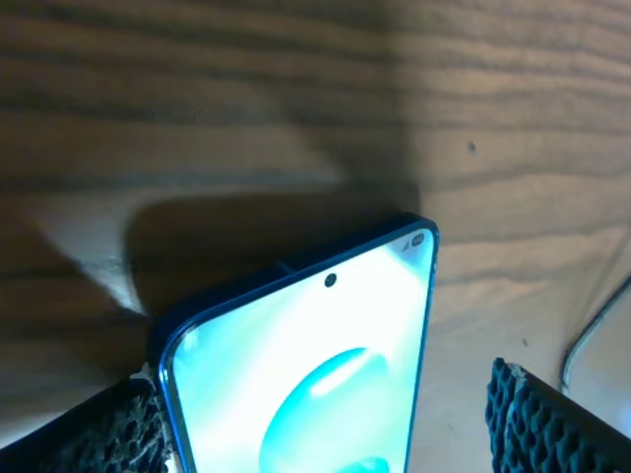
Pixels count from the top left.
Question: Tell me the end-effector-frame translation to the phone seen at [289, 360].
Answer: 0.4 inches to the left, 0.1 inches up, 0.2 inches forward

